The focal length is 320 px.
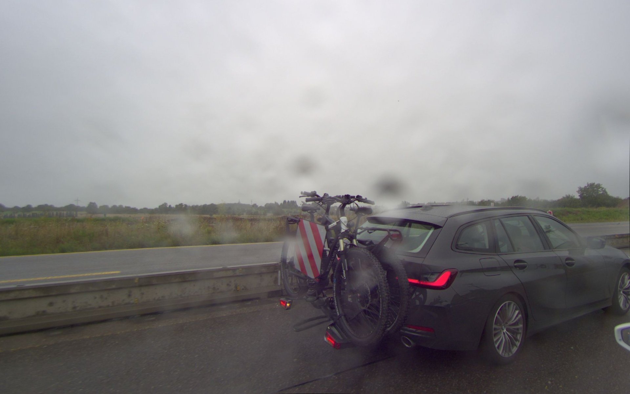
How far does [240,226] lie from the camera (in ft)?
7.20

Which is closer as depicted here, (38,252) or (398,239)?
(398,239)

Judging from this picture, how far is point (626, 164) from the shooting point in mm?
31961

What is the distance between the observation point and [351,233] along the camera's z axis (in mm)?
2747

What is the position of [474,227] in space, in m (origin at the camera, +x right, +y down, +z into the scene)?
(1.70, 0.29, 3.51)

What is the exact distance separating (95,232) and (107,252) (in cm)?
403

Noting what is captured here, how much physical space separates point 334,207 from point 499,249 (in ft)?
5.34

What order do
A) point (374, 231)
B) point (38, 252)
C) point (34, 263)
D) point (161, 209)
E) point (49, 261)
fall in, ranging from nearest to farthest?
point (374, 231) < point (34, 263) < point (49, 261) < point (38, 252) < point (161, 209)

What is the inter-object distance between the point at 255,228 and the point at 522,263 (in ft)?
8.67

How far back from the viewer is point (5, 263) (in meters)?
7.21

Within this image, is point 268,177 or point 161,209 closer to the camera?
point 268,177

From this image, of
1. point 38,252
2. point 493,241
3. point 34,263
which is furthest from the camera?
point 38,252

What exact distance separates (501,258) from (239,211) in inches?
98.3

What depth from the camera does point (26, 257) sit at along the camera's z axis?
8.07m

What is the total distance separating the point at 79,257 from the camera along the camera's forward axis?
8191mm

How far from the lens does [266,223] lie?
2.35 metres

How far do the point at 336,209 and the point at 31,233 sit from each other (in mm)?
13619

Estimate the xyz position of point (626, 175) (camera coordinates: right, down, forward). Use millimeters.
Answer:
(30604, -2262, 31973)

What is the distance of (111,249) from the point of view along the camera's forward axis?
9303mm

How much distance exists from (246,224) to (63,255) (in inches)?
329

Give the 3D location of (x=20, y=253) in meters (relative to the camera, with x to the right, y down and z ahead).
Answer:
(-7.78, 1.38, 8.47)

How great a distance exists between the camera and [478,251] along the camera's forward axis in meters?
3.43

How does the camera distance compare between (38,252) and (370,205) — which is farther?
(38,252)
